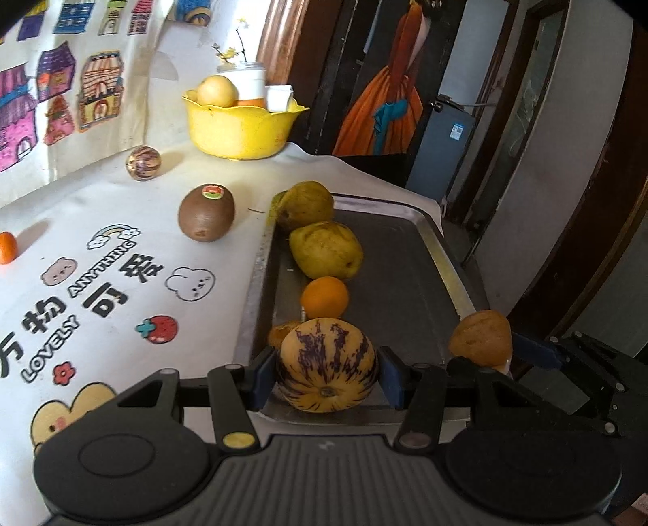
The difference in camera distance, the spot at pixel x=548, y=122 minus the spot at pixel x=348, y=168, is 43.2 centimeters.
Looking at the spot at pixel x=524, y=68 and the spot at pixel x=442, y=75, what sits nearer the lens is the spot at pixel x=442, y=75.
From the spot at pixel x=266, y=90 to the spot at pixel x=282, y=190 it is 19.3 centimeters.
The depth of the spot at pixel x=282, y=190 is 39.6 centimeters.
